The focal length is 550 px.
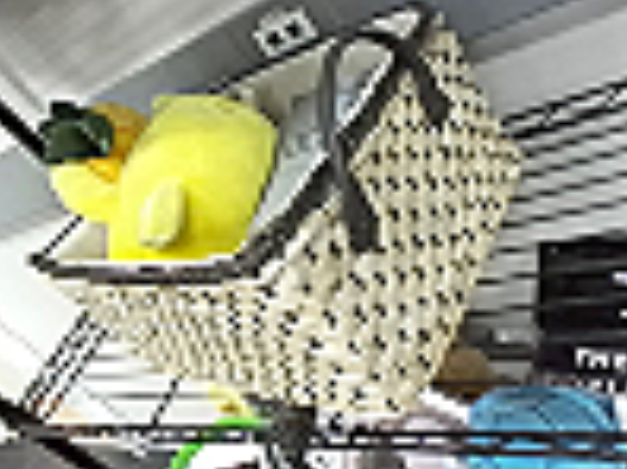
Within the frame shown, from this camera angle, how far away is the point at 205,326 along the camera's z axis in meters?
0.429

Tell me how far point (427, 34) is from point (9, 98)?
2.570 feet

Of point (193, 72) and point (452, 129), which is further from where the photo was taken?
point (193, 72)

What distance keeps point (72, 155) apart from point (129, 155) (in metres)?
0.070

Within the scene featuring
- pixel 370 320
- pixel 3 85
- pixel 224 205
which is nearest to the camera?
pixel 370 320

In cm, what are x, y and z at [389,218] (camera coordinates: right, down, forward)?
(5.4, -1.1, 38.4)

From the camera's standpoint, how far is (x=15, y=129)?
85.5cm

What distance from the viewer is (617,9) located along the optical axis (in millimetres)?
489

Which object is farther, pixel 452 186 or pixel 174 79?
pixel 174 79

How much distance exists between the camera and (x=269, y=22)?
57.7cm

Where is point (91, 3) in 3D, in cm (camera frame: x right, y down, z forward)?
(-28.2, -29.6, 71.5)

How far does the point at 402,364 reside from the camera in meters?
0.391

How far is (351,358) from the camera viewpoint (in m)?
0.365

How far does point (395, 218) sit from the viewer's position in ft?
1.279

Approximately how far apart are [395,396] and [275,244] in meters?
0.145

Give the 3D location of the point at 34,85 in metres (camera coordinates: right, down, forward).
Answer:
(-0.434, -0.233, 0.881)

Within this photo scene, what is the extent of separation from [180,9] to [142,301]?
390 millimetres

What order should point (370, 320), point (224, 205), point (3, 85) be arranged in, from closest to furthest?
point (370, 320), point (224, 205), point (3, 85)

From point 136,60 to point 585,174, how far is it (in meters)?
0.600

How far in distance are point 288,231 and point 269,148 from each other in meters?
0.219

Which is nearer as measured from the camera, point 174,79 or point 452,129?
point 452,129

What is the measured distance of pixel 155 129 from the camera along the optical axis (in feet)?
1.763

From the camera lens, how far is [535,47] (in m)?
0.544
